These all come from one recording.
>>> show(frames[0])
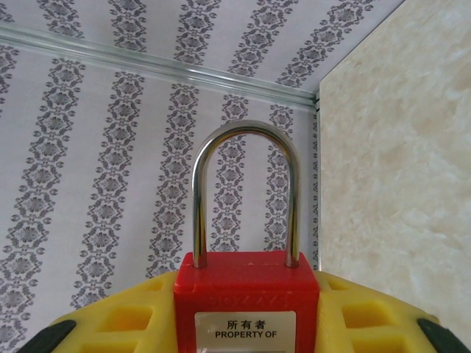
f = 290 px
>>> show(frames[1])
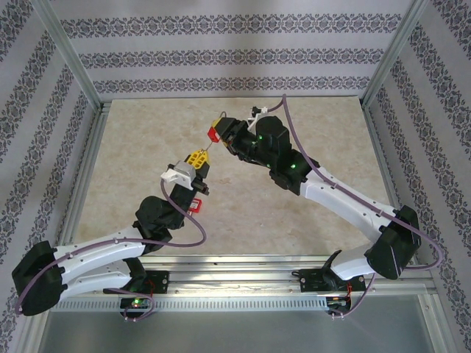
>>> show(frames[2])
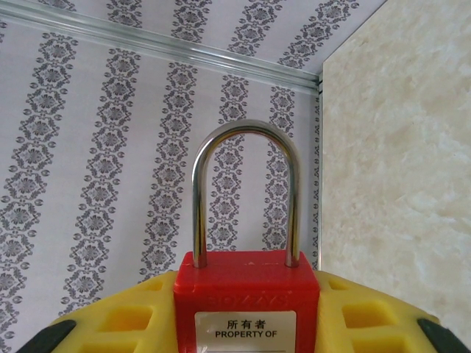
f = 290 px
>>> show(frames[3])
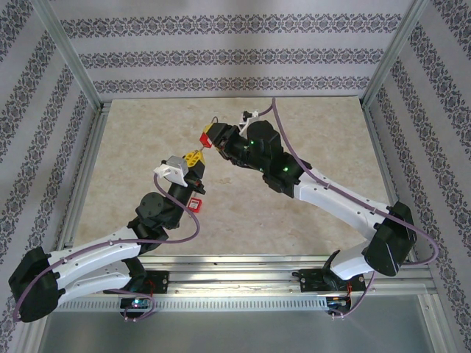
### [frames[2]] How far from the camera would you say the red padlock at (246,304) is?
75 millimetres

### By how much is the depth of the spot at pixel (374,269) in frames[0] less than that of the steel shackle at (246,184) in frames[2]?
210 millimetres

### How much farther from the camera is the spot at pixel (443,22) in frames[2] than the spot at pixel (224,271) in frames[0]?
330 millimetres

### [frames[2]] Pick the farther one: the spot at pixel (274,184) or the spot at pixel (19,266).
the spot at pixel (274,184)

